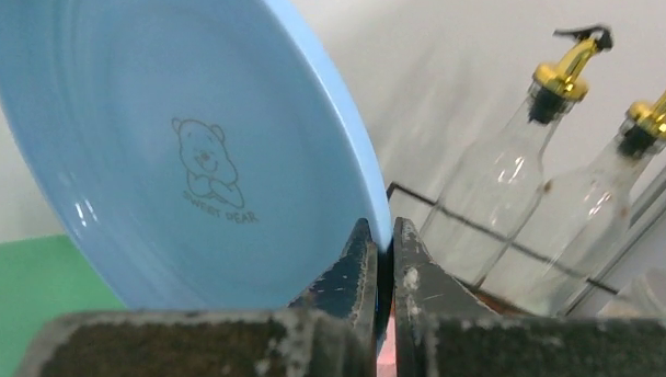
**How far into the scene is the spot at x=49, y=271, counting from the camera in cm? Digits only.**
27.8

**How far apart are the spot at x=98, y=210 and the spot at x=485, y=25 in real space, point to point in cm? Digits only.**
33.6

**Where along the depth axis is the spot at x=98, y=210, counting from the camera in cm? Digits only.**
24.1

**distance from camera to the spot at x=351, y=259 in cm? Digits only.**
10.6

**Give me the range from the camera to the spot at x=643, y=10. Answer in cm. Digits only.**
41.4

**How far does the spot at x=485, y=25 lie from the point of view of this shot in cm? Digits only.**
40.4

